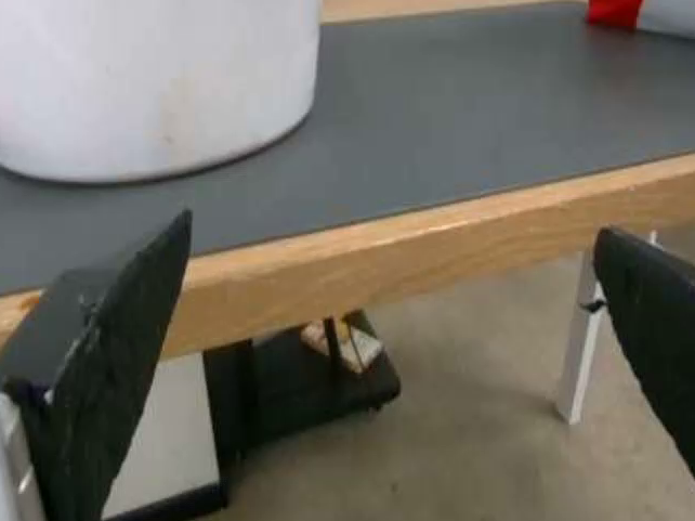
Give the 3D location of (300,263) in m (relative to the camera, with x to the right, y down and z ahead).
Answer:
(-0.020, 0.001, 0.221)

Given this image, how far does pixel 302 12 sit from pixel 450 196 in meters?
0.111

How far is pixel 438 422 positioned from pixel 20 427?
4.036ft

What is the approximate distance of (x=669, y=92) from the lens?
1.173ft

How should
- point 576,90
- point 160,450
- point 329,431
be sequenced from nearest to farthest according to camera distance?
point 576,90, point 160,450, point 329,431

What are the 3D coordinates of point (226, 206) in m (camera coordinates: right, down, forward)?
(-0.057, -0.019, 0.248)

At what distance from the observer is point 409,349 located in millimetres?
1444

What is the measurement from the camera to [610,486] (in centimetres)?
109.7

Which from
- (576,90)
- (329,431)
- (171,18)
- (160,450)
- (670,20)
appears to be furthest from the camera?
(329,431)

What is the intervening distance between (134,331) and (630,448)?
1293mm

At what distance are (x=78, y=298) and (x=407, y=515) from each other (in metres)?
1.061

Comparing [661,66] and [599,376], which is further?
[599,376]

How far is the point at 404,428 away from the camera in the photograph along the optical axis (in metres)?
1.235

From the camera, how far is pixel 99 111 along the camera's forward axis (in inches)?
9.47

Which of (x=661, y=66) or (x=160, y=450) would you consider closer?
(x=661, y=66)

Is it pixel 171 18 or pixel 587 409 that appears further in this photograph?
pixel 587 409

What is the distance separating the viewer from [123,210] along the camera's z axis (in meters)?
0.246

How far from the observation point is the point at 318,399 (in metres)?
1.241

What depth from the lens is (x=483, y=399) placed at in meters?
1.299

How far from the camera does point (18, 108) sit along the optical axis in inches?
9.60

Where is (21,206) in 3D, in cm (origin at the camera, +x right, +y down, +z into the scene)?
(-15.8, -2.0, 25.3)

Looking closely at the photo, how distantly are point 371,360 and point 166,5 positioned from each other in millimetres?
1142

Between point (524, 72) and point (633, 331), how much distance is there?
327 mm
